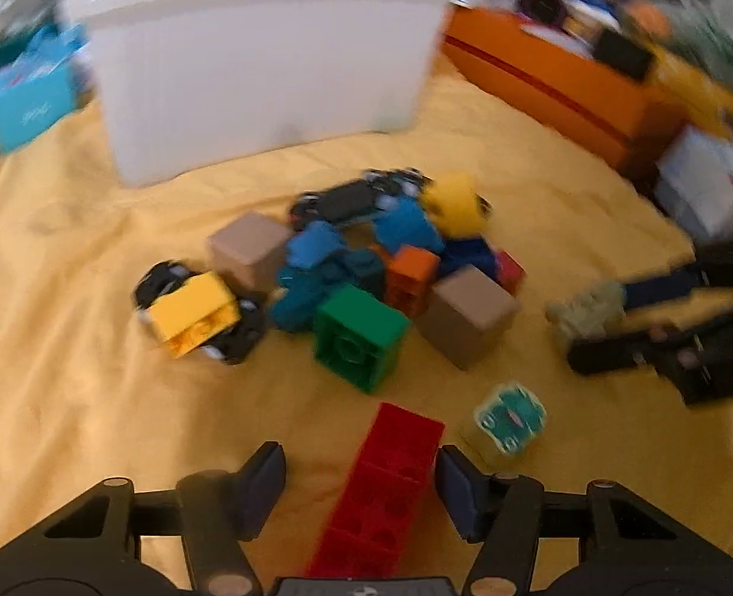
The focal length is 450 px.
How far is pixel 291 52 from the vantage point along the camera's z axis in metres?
0.254

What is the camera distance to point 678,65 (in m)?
0.372

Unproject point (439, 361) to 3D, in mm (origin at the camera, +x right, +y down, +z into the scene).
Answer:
(33, 29, 200)

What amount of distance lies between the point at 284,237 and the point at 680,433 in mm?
227

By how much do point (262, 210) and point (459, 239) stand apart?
11.2 cm

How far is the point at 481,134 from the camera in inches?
14.46

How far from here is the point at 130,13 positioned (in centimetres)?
17.6

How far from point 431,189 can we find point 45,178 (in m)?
0.268

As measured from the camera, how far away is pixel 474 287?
197 mm

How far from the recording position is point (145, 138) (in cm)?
24.6

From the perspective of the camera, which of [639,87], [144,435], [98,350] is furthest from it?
[639,87]

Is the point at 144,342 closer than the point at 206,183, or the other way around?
the point at 144,342

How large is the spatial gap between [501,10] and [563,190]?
0.342m

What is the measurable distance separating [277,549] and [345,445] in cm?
4.9

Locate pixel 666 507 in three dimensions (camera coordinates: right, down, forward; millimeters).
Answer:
(142, 92, 156)

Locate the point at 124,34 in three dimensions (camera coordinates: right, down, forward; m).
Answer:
(-0.129, -0.149, 0.185)

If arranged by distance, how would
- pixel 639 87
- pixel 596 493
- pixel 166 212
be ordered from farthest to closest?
pixel 639 87 → pixel 166 212 → pixel 596 493

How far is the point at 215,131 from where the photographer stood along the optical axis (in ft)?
0.894

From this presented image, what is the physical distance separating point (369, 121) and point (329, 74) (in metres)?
0.062

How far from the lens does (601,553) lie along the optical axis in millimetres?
59

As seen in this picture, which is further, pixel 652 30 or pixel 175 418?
pixel 652 30

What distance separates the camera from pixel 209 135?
0.272m
